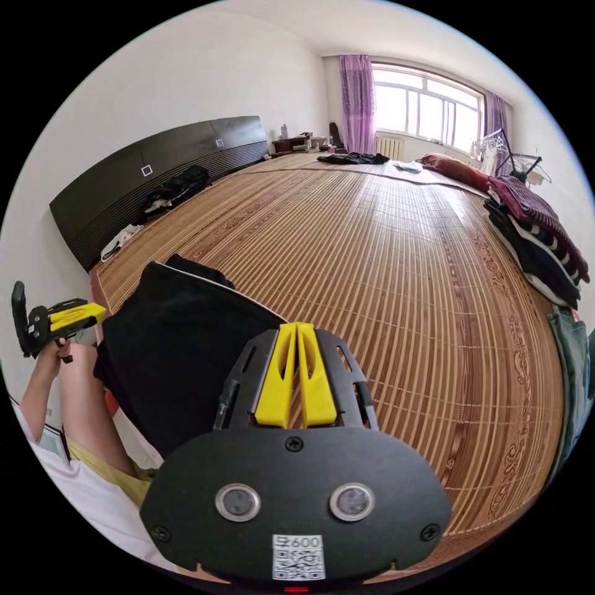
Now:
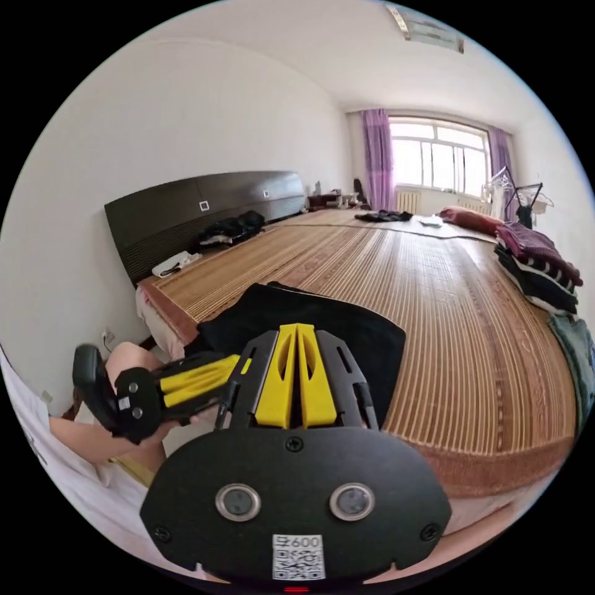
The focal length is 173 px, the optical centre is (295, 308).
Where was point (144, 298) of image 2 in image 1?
[90, 288]
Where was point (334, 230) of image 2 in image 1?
[285, 174]
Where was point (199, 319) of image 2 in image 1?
[114, 310]
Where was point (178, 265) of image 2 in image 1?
[118, 244]
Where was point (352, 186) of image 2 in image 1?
[328, 129]
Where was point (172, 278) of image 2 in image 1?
[111, 260]
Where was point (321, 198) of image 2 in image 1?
[288, 142]
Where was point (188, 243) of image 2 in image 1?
[133, 214]
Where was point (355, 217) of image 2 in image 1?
[318, 159]
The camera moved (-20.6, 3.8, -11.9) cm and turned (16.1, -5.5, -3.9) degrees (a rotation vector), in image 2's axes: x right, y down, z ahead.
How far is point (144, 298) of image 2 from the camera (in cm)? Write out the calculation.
Same point in image 1: (90, 288)
Lens distortion: too large to triangulate
Estimated depth ≈ 76.4 cm
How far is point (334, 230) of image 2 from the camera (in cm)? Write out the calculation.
Same point in image 1: (285, 174)
Lens distortion: too large to triangulate
Estimated depth ≈ 119.6 cm
